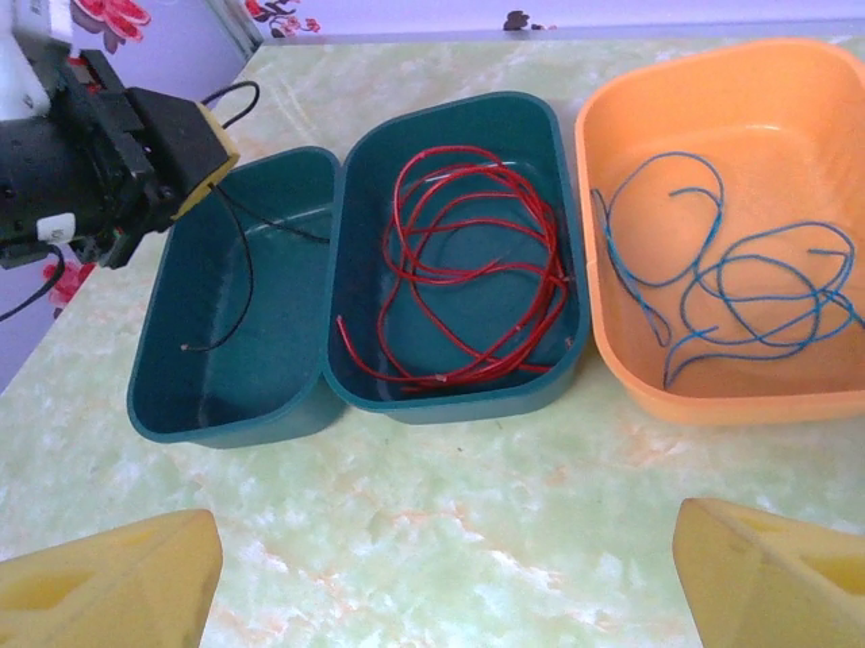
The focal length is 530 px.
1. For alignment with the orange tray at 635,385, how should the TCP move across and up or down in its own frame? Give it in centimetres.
9.6 centimetres right and 6.3 centimetres down
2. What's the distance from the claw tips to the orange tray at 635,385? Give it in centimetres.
Approximately 19.2 centimetres
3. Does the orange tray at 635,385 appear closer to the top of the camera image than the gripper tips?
Yes
